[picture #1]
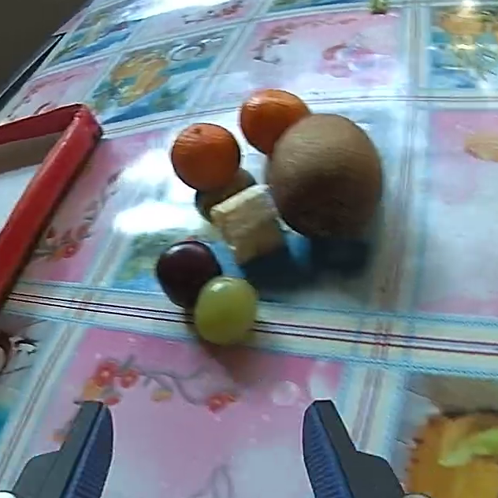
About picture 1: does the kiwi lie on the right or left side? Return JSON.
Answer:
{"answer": "right"}
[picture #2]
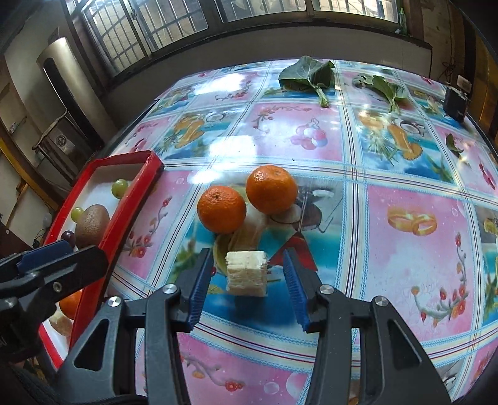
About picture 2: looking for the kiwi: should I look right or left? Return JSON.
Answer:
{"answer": "left"}
